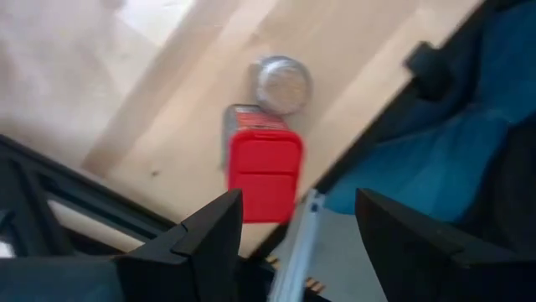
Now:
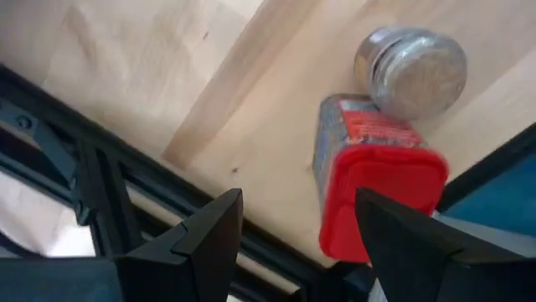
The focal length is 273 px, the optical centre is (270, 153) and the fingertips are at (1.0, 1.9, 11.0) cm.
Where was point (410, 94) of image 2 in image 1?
[276, 96]
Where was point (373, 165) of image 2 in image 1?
[255, 143]
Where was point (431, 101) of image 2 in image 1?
[290, 101]
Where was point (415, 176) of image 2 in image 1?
[283, 149]
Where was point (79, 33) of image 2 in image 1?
out of view
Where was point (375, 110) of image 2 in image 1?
[260, 112]
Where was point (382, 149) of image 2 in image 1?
[259, 131]
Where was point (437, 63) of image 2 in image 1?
[290, 75]
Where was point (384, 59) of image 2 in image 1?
[260, 74]
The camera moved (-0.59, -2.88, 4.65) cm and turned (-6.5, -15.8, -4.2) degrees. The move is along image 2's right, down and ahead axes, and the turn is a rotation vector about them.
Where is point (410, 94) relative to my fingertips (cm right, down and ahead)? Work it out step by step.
In image 1: (276, 96)
Lens distortion: small
Without the rotation = (276, 96) rotated by (6.5, 15.8, 4.2) degrees = (361, 62)
Shift in x = 361 - 410 = -49 px
Pixels from centre = 361 - 270 = 91 px
Depth = (focal length * move right - pixels from centre * move ahead) / shift = (273 * (-0.59) - 91 * 4.65) / (-49) = (-161.07 - 423.15) / (-49) = -584.22 / (-49) = 11.9 cm
Right of the camera = (x - centre x) * depth / focal length = (410 - 270) * 11.9 / 273 = 6.1 cm
Down from the camera = (y - centre y) * depth / focal length = (94 - 153) * 11.9 / 273 = -2.6 cm
From the fingertips = (right, down, depth) - fingertips = (6.1, -2.6, 11.9) - (1.0, 1.9, 11.0) = (5.1, -4.5, 0.9) cm
Is that point where the fingertips would close? no
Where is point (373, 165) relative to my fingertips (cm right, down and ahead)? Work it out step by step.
In image 1: (255, 143)
Lens distortion: small
Without the rotation = (255, 143) rotated by (6.5, 15.8, 4.2) degrees = (334, 113)
Shift in y = 113 - 165 = -52 px
Pixels from centre = 113 - 153 = -40 px
Depth = (focal length * move down - pixels from centre * move ahead) / shift = (273 * (-2.88) - (-40) * 4.65) / (-52) = (-786.24 - (-186)) / (-52) = -600.24 / (-52) = 11.5 cm
Right of the camera = (x - centre x) * depth / focal length = (373 - 270) * 11.5 / 273 = 4.3 cm
Down from the camera = (y - centre y) * depth / focal length = (165 - 153) * 11.5 / 273 = 0.5 cm
From the fingertips = (right, down, depth) - fingertips = (4.3, 0.5, 11.5) - (1.0, 1.9, 11.0) = (3.3, -1.4, 0.5) cm
Is that point where the fingertips would close? maybe
